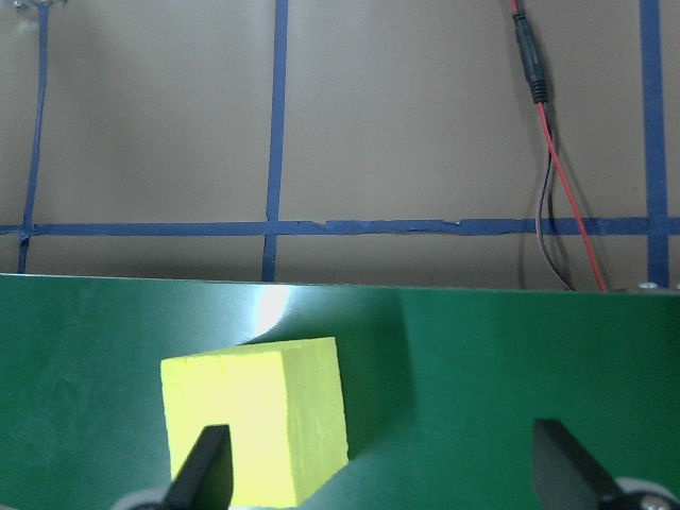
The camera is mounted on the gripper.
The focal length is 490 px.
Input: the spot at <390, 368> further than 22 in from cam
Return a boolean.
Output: False
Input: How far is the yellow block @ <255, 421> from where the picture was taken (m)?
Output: 0.204 m.
